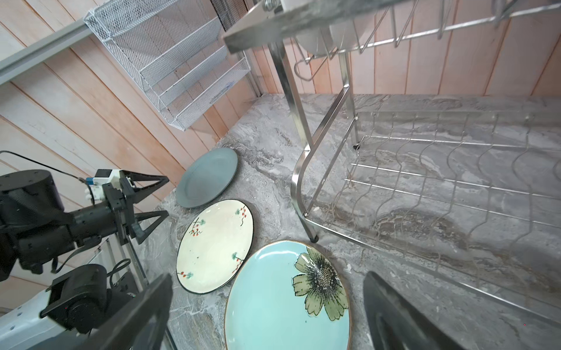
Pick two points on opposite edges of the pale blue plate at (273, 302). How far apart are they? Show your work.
Actual size ≈ 19.8 cm
Edges: (229, 295), (347, 295)
Apparent size = 347 - 229 = 118 px
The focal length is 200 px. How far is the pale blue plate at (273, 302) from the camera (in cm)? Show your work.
Distance from the camera = focal length * actual size / apparent size = 200 * 19.8 / 118 = 33.6 cm
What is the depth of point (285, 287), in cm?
33.0
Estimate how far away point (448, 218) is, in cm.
30.2
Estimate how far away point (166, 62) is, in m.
0.563
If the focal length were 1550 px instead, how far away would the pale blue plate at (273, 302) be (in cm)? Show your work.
Distance from the camera = focal length * actual size / apparent size = 1550 * 19.8 / 118 = 260.1 cm
